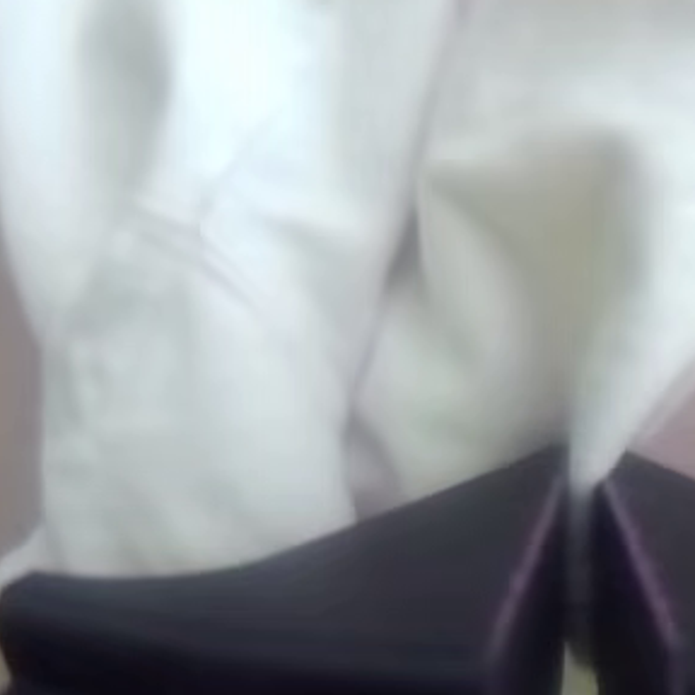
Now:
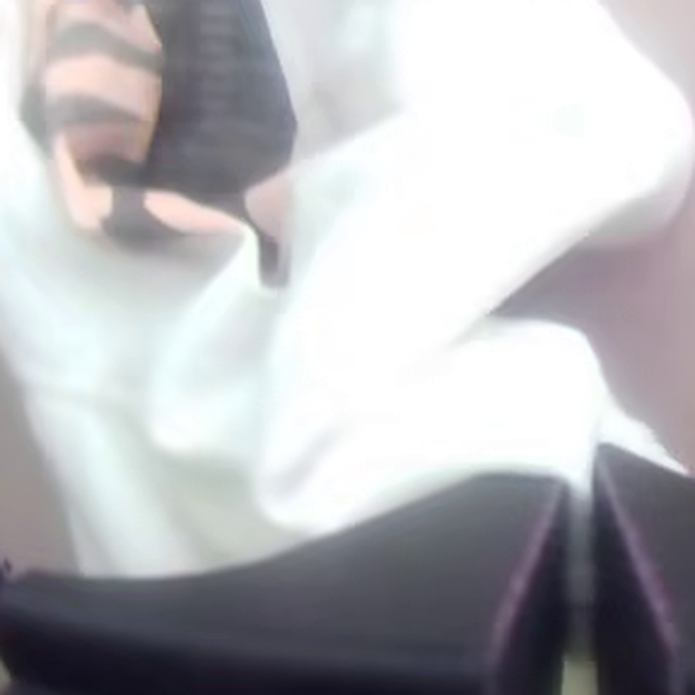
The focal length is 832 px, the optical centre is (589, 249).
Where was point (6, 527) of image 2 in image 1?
out of view
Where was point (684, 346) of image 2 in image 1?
out of view
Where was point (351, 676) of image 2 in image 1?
on the gripper
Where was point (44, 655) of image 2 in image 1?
on the gripper
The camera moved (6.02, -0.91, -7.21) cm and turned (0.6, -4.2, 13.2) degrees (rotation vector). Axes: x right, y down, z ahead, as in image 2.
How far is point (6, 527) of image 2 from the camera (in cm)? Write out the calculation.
Same point in image 1: out of view, so can't triangulate
Estimated depth ≈ 27.2 cm
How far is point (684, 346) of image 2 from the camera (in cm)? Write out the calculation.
Same point in image 1: out of view, so can't triangulate
Estimated depth ≈ 17.2 cm
